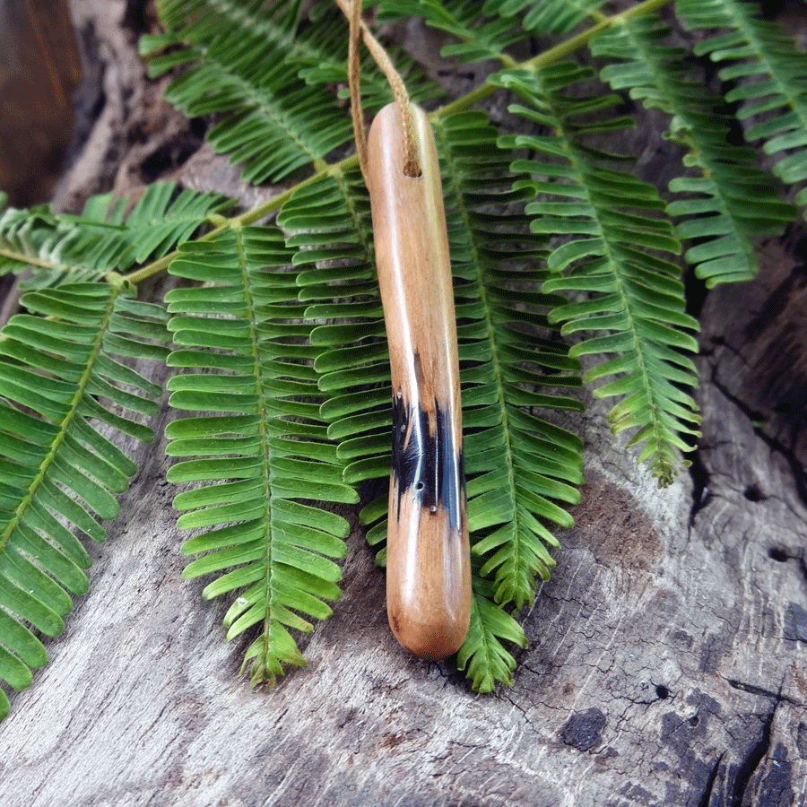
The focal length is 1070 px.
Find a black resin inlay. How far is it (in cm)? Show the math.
Position in the image: (427, 460)
Edge pixels: (398, 395), (452, 528)
Size in the image = √((452 - 398)² + (528 - 395)²) = 144 px
Actual size ≈ 2.0 cm
Distance = focal length · actual size / size in the image = 1070 · 2.0 / 144 = 14.9 cm
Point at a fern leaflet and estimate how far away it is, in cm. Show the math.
Position in the image: (253, 446)
Edge pixels: (228, 234), (282, 672)
Size in the image = √((282 - 228)² + (672 - 234)²) = 441 px
Actual size ≈ 6.5 cm
Distance = focal length · actual size / size in the image = 1070 · 6.5 / 441 = 15.8 cm
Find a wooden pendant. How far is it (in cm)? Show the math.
Position in the image: (421, 394)
Edge pixels: (394, 103), (435, 655)
Size in the image = √((435 - 394)² + (655 - 103)²) = 554 px
Actual size ≈ 7.8 cm
Distance = focal length · actual size / size in the image = 1070 · 7.8 / 554 = 15.1 cm
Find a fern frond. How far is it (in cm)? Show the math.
Position in the image: (504, 367)
Edge pixels: (475, 112), (529, 600)
Size in the image = √((529 - 475)² + (600 - 112)²) = 491 px
Actual size ≈ 7.6 cm
Distance = focal length · actual size / size in the image = 1070 · 7.6 / 491 = 16.6 cm
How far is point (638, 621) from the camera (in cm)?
16.0
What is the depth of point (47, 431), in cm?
16.1
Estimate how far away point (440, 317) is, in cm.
15.5
